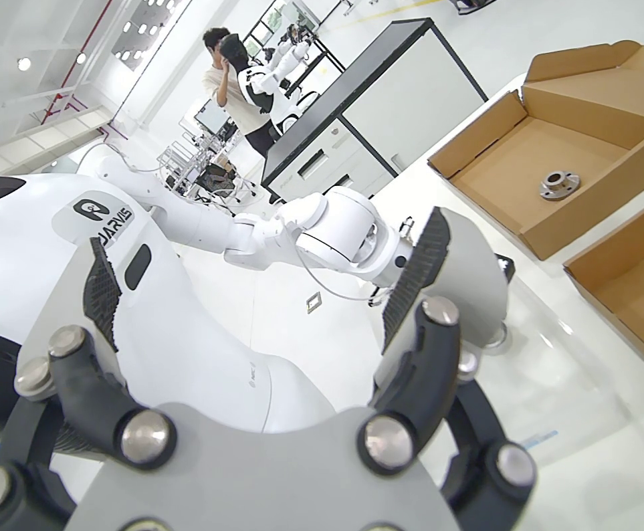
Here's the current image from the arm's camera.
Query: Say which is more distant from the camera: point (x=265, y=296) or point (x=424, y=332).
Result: Point (x=265, y=296).
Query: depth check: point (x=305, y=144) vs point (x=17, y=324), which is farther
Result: Point (x=305, y=144).
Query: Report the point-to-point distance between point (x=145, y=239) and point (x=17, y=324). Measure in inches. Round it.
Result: 6 in.
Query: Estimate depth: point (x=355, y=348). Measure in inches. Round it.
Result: 65 in.
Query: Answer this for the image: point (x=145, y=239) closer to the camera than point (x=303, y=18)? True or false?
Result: True.
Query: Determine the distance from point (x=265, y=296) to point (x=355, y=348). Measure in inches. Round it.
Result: 45 in.
